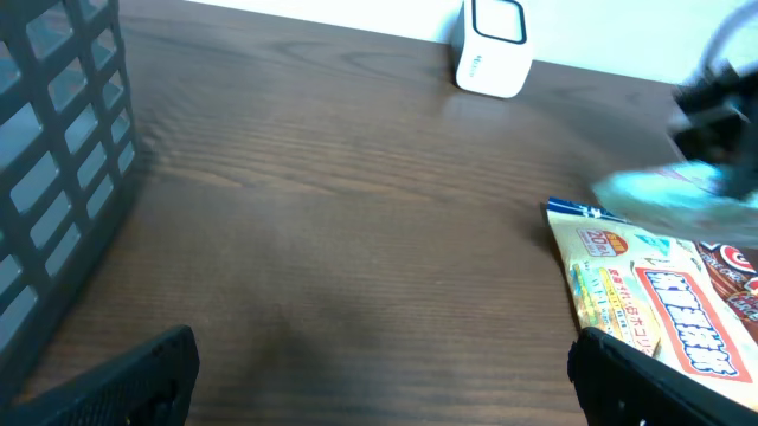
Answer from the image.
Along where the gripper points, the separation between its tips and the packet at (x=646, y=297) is 14.2 centimetres.
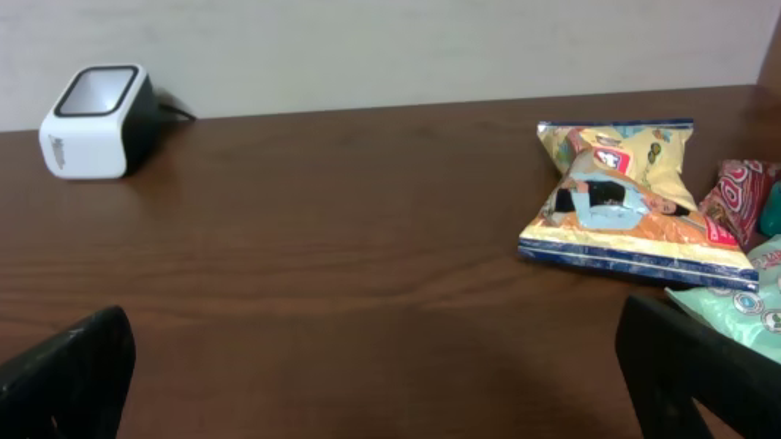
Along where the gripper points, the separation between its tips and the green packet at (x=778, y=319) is 13.6 centimetres.
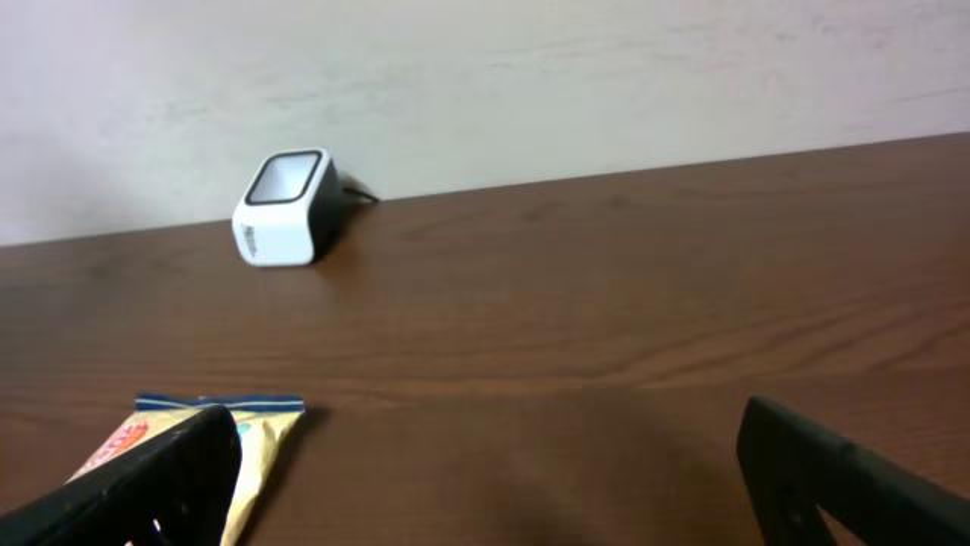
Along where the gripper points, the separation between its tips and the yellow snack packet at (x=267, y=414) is 16.5 centimetres.
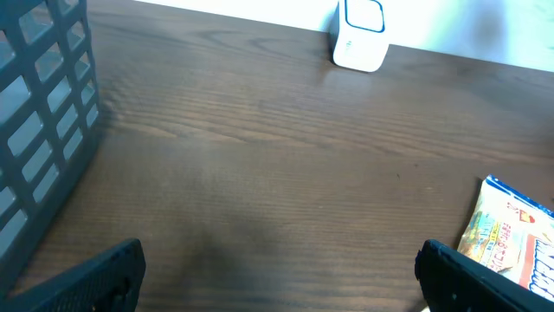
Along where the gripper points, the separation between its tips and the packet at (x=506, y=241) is 12.6 centimetres.
